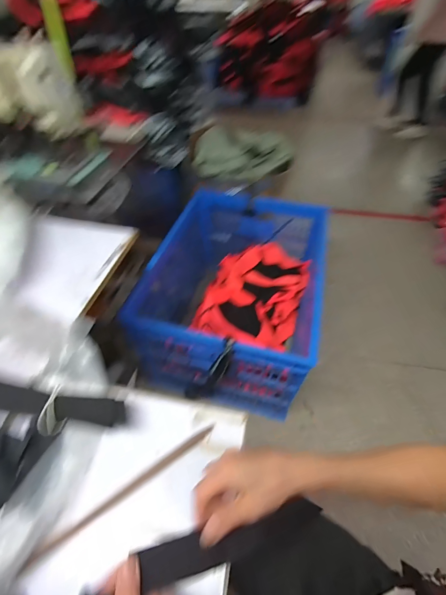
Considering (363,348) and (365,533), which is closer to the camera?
(365,533)

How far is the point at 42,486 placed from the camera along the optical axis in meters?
0.37

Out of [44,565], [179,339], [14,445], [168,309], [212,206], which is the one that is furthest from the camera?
[212,206]

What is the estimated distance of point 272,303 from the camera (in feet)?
4.29

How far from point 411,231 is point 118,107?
182.2 centimetres

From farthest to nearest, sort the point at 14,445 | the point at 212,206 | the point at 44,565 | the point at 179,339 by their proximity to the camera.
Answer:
the point at 212,206
the point at 179,339
the point at 14,445
the point at 44,565

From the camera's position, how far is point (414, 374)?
1247 mm

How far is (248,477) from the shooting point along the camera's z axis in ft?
0.97

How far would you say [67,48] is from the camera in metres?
1.16

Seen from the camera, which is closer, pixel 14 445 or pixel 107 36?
pixel 14 445

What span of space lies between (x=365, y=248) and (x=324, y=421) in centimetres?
155.9

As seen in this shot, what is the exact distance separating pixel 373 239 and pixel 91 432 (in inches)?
88.64

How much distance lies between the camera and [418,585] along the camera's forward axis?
13.94 inches

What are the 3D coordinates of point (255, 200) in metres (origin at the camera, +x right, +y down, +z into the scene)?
(0.151, -0.454, 1.354)

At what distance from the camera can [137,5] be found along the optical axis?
1052 millimetres

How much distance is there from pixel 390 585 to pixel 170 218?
148.8 cm

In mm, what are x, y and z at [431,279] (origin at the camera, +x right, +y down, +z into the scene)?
(1339, -116, 1850)

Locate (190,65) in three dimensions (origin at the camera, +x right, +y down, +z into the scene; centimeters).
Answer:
(-14.8, -105.0, 130.7)

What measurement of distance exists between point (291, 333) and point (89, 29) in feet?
4.76

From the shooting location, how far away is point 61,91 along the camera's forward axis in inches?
26.52

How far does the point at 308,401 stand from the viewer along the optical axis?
3.934 feet

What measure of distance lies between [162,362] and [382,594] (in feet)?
2.77

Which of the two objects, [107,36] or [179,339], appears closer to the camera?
[179,339]
